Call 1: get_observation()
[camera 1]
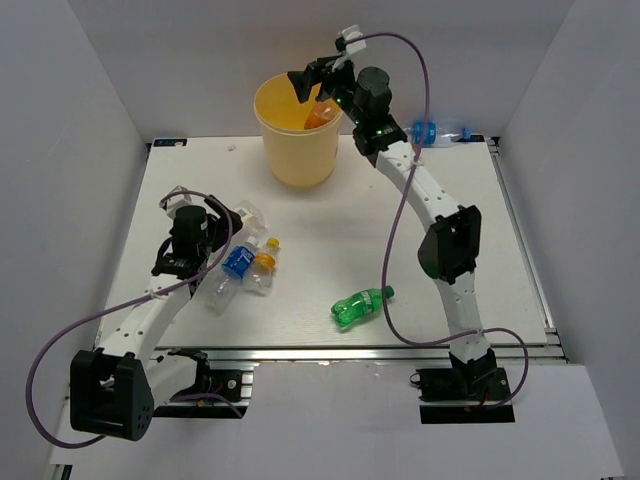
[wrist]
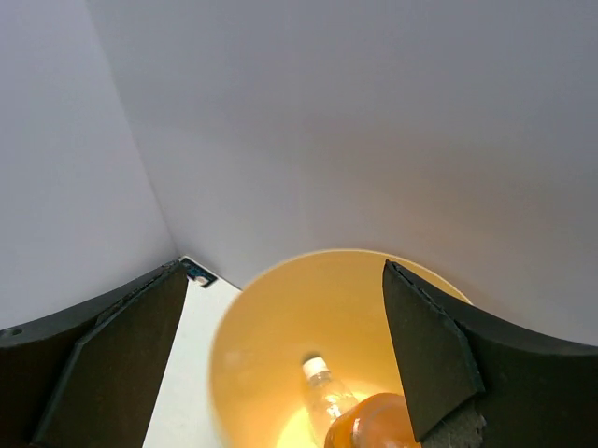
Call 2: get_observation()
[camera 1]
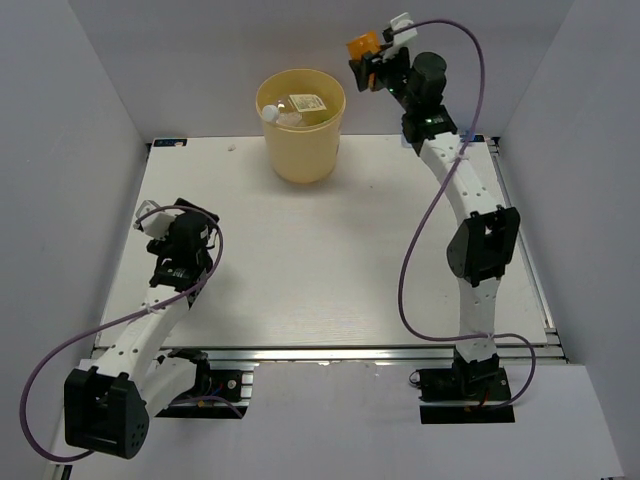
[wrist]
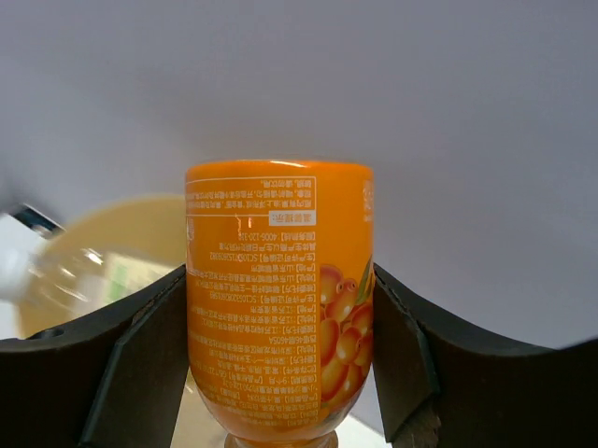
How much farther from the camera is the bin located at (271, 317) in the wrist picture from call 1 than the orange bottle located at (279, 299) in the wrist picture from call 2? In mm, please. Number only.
289
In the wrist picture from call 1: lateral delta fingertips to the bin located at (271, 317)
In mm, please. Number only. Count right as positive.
-24
